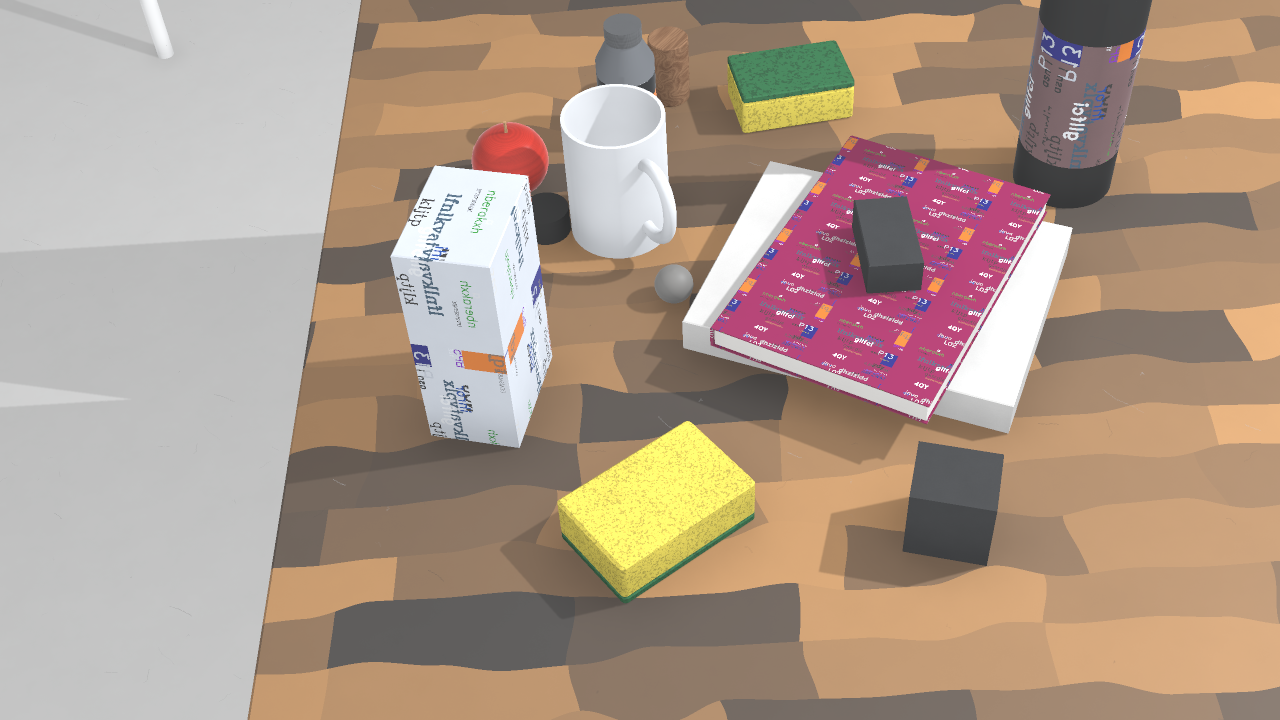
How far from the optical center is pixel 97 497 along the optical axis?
2.02 meters

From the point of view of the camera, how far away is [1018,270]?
1.10 m

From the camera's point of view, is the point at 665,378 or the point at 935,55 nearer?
the point at 665,378

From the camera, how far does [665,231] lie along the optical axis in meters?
1.12

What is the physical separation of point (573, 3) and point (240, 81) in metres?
1.39

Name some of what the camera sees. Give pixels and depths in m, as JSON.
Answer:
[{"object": "block", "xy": [953, 503], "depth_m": 0.926}]

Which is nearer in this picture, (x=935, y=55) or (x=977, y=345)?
(x=977, y=345)

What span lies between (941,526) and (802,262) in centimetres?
23.8

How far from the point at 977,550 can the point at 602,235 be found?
0.38 m

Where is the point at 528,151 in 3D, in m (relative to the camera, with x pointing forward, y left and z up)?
(1.192, 0.087, 0.163)

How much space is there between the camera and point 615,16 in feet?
3.96

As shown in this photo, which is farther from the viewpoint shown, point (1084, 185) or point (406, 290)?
point (1084, 185)

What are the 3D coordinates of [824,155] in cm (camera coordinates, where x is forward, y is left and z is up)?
(124.6, -15.0, 16.7)

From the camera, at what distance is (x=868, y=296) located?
106.6cm

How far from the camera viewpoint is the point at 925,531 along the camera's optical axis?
0.95m

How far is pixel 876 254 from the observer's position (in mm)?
1055

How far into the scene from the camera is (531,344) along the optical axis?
104.3cm

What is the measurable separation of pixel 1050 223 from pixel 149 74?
1968mm
